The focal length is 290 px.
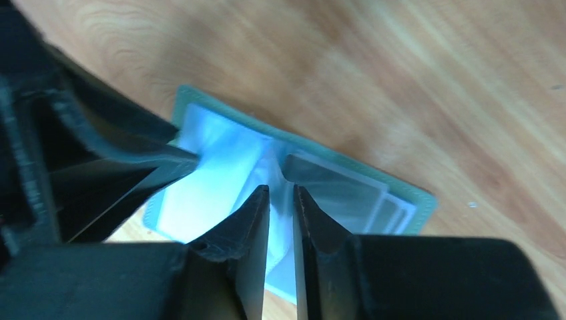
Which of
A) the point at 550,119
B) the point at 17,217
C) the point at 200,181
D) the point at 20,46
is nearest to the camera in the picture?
the point at 20,46

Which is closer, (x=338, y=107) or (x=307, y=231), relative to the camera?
(x=307, y=231)

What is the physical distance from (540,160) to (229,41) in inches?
6.61

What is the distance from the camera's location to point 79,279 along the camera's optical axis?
0.03 metres

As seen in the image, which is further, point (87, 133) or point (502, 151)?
point (502, 151)

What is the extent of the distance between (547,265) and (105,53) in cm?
27.8

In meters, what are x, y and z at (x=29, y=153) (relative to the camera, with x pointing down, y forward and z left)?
(-0.001, 0.060, 0.053)

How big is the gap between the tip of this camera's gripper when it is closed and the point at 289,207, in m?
0.02

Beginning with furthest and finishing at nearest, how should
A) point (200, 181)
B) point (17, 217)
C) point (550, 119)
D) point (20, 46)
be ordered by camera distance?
point (200, 181)
point (550, 119)
point (17, 217)
point (20, 46)

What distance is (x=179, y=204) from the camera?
188mm

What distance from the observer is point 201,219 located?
0.19 m

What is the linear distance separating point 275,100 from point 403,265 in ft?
0.45

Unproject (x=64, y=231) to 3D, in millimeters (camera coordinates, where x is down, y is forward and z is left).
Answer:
(26, 102, 78)

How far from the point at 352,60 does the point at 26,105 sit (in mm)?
131

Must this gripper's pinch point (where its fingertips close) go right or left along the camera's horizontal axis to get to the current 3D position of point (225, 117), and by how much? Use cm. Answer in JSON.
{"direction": "left", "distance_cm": 2.6}

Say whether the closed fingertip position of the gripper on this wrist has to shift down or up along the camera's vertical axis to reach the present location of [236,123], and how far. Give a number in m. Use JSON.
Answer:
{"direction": "up", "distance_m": 0.038}

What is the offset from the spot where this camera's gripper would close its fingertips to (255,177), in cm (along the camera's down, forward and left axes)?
(-0.7, 1.6, 0.8)

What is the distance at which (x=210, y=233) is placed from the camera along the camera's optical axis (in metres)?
0.08

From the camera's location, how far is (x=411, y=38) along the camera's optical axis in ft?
0.45

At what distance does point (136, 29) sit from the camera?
0.17 meters

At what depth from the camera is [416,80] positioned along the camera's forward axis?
0.460 ft

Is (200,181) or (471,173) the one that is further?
(200,181)

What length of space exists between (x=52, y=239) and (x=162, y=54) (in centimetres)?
11.8

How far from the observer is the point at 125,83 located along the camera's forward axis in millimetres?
179

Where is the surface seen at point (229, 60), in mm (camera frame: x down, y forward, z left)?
(-55, 160, 28)

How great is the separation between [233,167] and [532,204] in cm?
15.7

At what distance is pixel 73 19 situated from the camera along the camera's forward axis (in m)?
0.18
